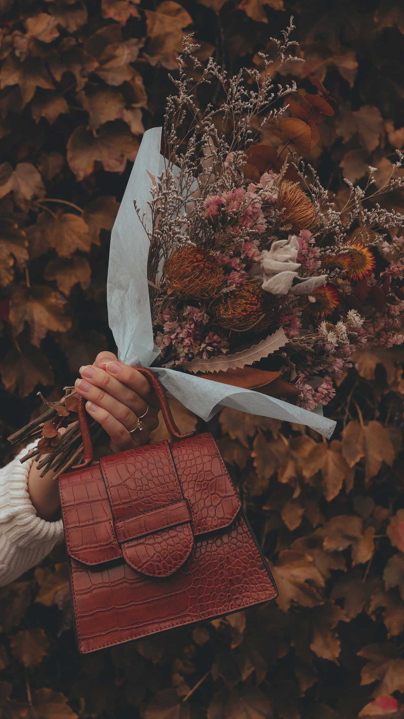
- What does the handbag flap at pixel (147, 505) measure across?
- The real-world width of the handbag flap at pixel (147, 505) is close to 173 mm.
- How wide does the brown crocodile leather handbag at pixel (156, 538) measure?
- The real-world width of the brown crocodile leather handbag at pixel (156, 538) is close to 187 mm.
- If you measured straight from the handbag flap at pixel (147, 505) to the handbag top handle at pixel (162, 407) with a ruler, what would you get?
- Taking depth into account, the handbag flap at pixel (147, 505) and the handbag top handle at pixel (162, 407) are 109 mm apart.
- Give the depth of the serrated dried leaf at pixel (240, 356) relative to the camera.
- Along the camera's viewing axis, the serrated dried leaf at pixel (240, 356) is 749 mm out.
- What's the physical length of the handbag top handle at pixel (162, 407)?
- The actual length of the handbag top handle at pixel (162, 407) is close to 127 mm.
